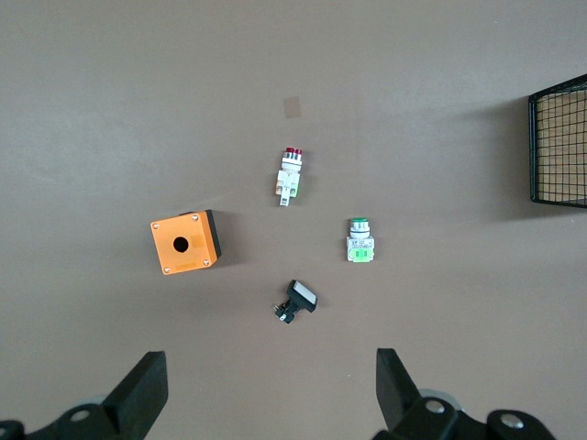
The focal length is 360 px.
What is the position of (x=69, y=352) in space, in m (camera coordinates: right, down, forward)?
(-0.381, 0.216, 0.591)

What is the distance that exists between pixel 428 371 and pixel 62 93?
72.0 centimetres

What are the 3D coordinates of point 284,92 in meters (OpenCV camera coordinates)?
(-0.017, -0.194, 0.522)

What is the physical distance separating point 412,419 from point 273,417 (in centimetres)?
57.2

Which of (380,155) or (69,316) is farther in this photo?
(69,316)

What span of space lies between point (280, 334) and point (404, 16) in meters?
0.512

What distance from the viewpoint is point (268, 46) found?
1.684 ft

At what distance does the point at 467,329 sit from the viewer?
566 millimetres

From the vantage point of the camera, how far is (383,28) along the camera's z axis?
1.658 ft

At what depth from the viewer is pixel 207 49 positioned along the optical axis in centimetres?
51.6

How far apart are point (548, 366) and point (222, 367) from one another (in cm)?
53.0

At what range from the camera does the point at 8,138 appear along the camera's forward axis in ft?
1.782

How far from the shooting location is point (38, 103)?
1.752 ft

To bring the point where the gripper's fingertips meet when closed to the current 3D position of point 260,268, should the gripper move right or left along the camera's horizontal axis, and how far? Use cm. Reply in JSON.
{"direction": "left", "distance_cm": 4.5}

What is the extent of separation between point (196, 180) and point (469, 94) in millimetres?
423

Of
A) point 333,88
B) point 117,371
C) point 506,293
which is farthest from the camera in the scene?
point 117,371

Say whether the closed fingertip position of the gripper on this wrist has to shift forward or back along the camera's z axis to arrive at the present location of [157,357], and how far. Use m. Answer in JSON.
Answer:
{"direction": "back", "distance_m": 0.023}

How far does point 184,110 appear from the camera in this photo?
0.530 m

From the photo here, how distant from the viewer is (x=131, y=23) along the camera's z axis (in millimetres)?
514

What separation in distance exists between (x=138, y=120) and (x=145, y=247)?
0.196 m

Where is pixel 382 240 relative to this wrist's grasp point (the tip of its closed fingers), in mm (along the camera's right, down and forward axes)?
(142, -37, 385)

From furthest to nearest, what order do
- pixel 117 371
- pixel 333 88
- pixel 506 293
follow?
pixel 117 371 > pixel 506 293 > pixel 333 88

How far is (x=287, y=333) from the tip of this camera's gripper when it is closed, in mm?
427

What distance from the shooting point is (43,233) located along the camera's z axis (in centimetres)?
56.3

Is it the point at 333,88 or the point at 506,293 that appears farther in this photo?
the point at 506,293

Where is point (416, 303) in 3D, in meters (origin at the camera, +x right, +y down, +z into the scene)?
(0.191, 0.127, 0.562)

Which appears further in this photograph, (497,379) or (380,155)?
(497,379)
